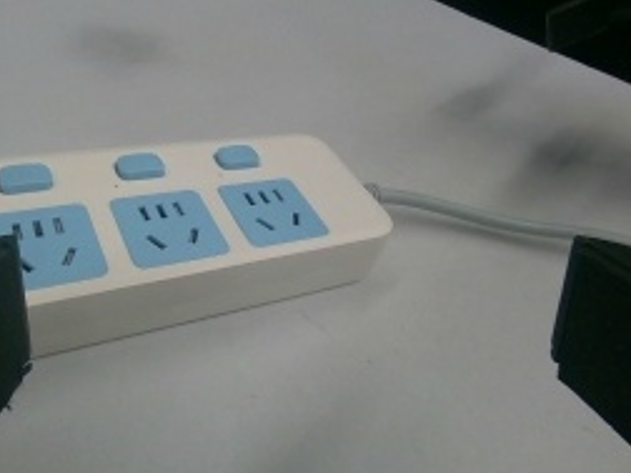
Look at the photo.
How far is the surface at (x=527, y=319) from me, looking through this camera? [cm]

25.3

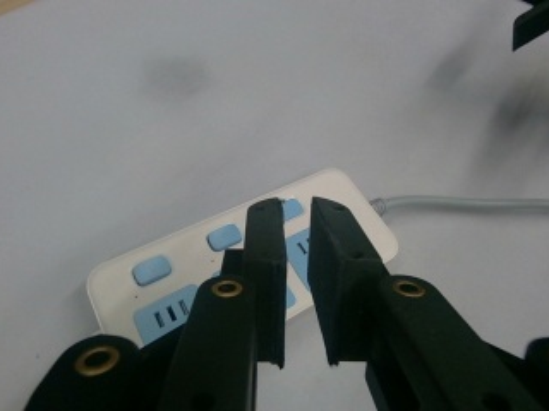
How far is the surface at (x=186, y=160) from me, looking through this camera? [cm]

26.6

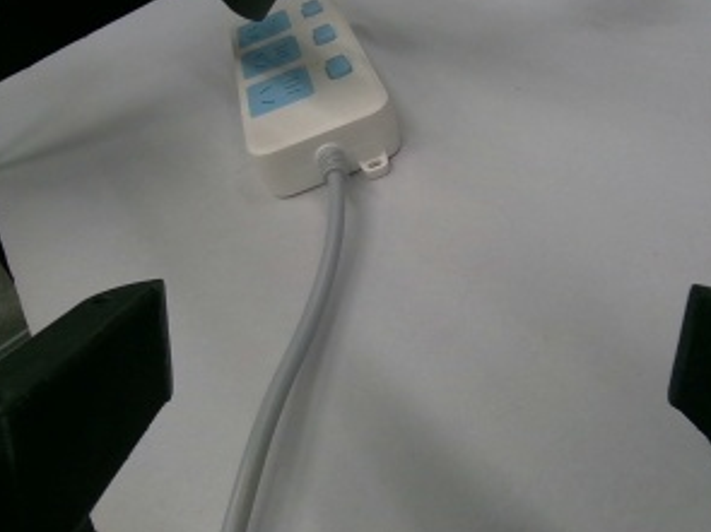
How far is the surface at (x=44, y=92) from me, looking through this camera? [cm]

43.8

